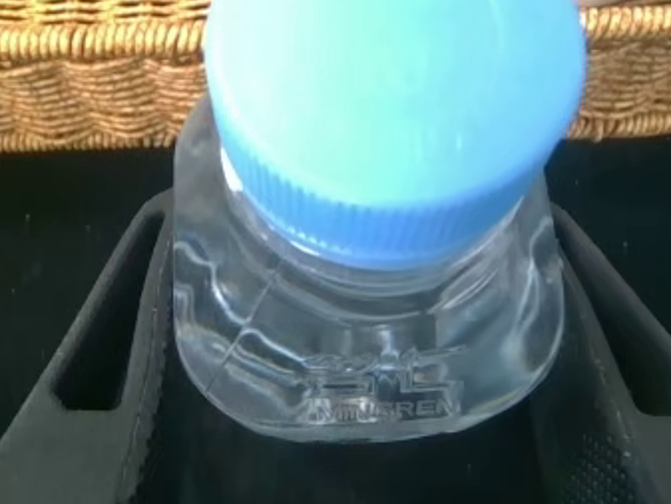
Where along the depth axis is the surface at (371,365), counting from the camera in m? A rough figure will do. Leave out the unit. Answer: 0.09
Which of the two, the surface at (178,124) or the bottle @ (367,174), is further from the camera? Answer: surface at (178,124)
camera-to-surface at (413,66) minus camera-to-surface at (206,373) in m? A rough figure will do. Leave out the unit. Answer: -0.03
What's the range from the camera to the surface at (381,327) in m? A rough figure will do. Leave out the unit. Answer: 0.09
